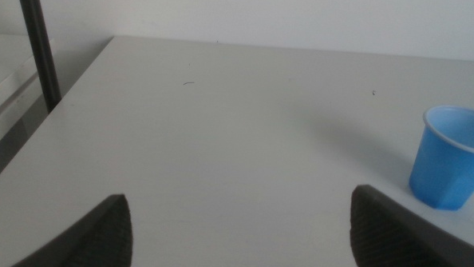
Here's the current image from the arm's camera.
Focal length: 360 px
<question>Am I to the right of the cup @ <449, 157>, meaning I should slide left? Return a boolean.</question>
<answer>False</answer>
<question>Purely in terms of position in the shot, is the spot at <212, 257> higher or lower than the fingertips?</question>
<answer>Lower</answer>
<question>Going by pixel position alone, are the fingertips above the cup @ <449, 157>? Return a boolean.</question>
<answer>False</answer>
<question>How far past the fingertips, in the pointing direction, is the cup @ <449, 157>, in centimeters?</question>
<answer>16.5 cm</answer>
